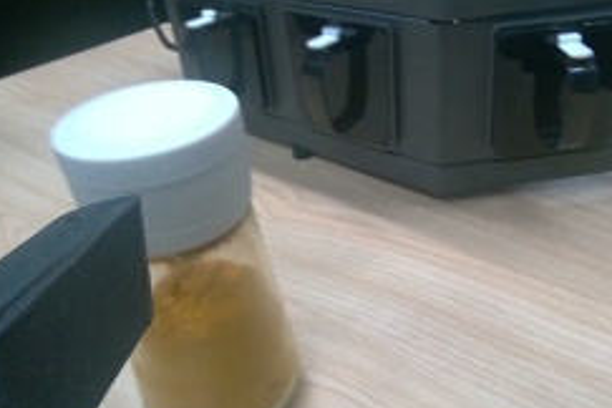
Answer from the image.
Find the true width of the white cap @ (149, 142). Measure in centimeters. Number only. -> 5.4
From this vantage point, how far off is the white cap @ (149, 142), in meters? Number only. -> 0.160
